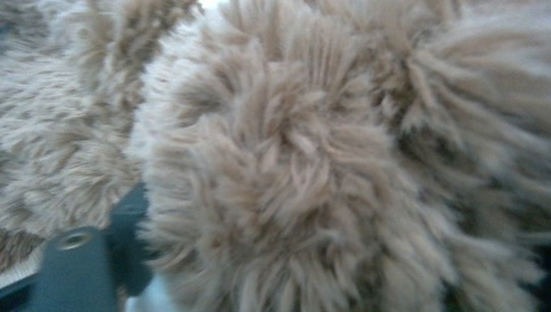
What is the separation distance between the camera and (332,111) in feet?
0.216
